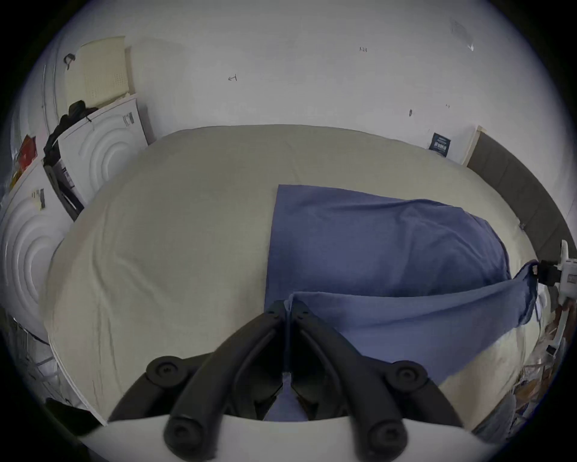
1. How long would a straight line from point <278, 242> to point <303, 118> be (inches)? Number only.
31.8
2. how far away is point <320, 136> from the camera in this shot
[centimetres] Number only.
60.6
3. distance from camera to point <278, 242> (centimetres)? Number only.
24.3
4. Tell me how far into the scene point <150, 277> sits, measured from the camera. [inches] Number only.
7.8
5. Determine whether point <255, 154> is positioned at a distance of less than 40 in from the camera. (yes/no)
Yes
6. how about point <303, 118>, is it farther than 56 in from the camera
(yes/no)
No
